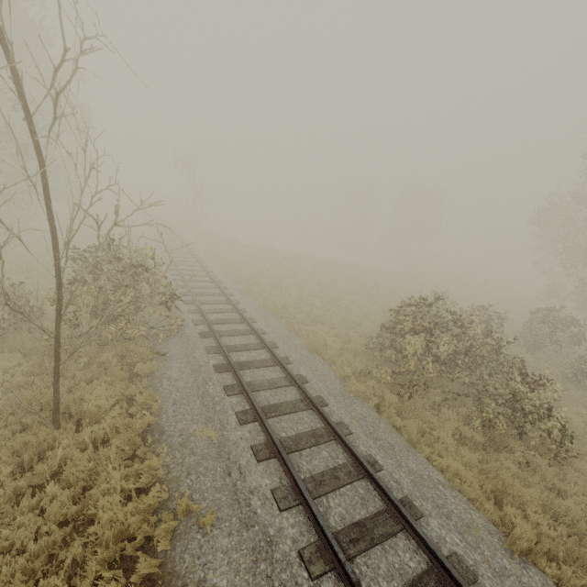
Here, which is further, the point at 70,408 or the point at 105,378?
the point at 105,378

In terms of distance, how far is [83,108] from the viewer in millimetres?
20578

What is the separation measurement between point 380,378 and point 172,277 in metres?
11.4

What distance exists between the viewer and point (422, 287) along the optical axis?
28.0 m

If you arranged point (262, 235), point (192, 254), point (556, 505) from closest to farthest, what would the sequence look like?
1. point (556, 505)
2. point (192, 254)
3. point (262, 235)

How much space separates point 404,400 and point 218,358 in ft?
19.4

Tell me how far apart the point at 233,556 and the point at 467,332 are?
26.9 feet

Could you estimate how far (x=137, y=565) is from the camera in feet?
14.6

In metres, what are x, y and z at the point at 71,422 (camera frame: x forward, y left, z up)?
(6.47, 4.88, -2.84)

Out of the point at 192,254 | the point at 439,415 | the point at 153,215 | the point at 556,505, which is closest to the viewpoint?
the point at 556,505

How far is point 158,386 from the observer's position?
25.2 ft

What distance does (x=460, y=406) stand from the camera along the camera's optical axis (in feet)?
32.5

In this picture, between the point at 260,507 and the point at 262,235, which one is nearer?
the point at 260,507

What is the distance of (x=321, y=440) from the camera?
666cm

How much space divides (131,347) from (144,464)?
3820mm

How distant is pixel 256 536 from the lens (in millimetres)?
4695

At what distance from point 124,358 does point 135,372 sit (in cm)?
101

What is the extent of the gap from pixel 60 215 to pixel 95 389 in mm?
27218

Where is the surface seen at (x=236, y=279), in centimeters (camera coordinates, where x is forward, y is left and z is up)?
(1761, 344, 85)

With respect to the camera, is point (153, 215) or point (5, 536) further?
point (153, 215)

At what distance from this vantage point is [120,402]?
7148 mm
